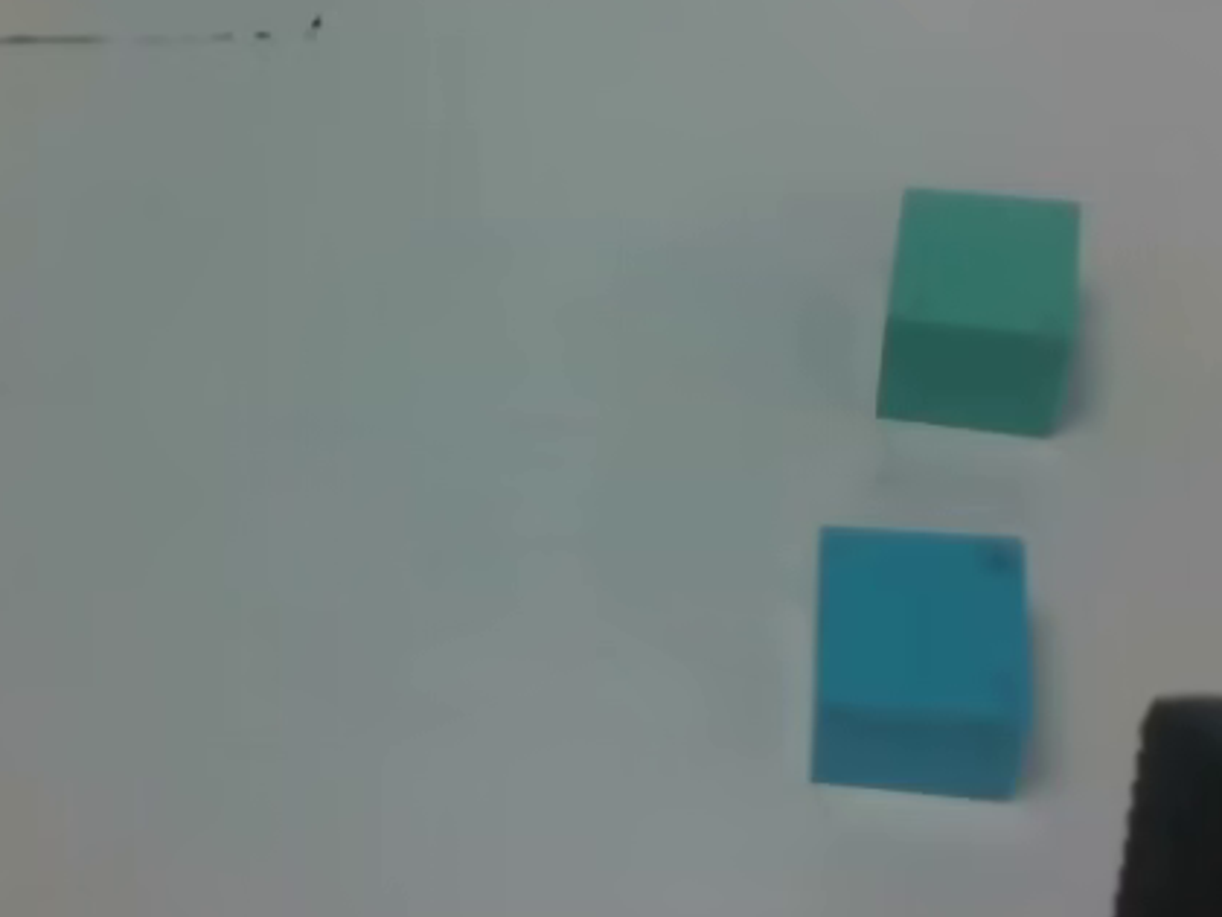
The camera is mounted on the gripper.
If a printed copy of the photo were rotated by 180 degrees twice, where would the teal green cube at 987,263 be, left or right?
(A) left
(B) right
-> B
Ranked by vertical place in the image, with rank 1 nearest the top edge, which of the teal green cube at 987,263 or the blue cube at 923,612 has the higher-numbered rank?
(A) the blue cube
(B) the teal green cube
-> A
